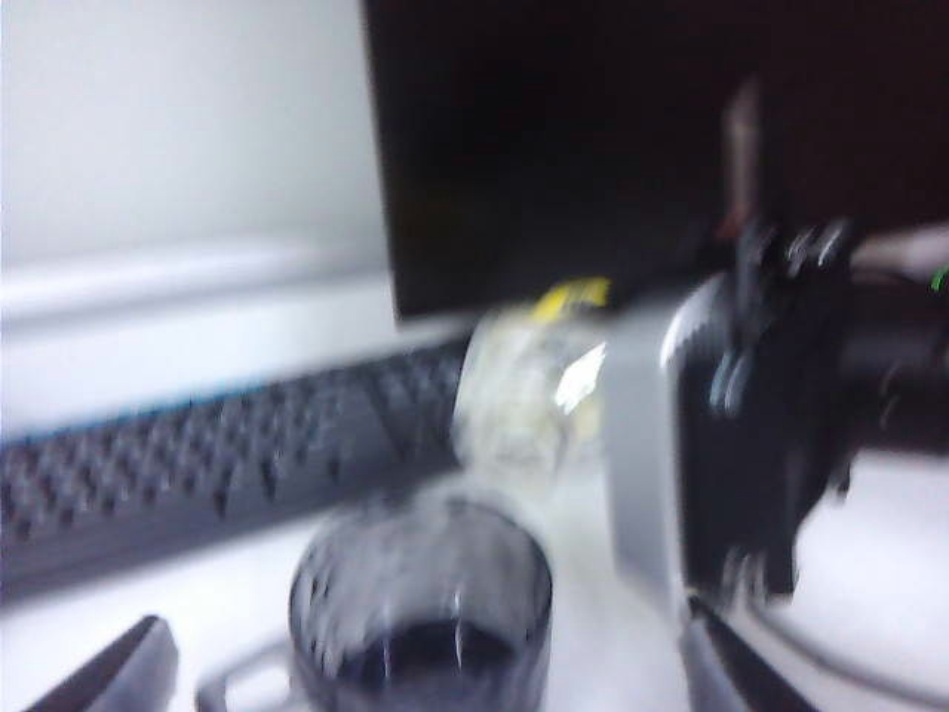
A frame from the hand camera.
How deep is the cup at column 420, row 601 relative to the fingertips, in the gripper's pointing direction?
10.6cm
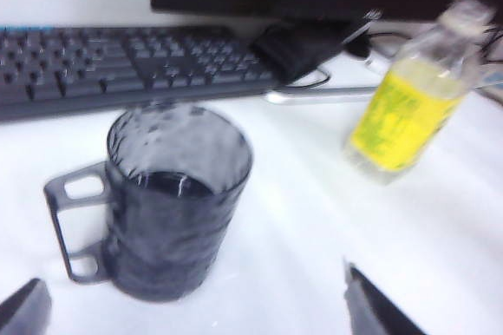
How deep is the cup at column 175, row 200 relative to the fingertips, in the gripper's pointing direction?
7.4cm
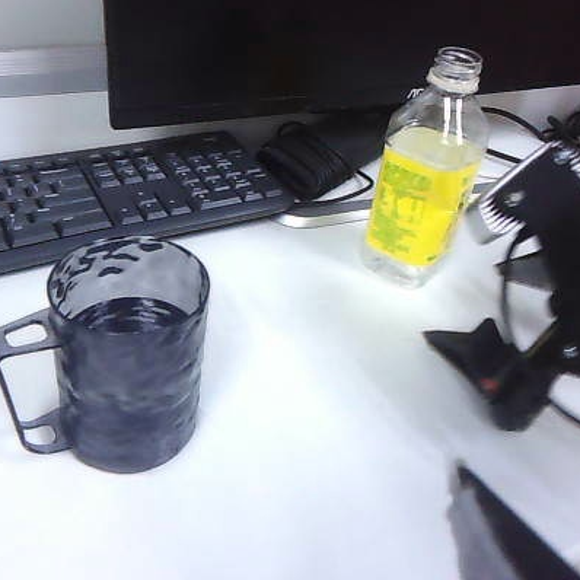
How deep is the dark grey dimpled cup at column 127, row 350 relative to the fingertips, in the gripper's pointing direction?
16.2cm
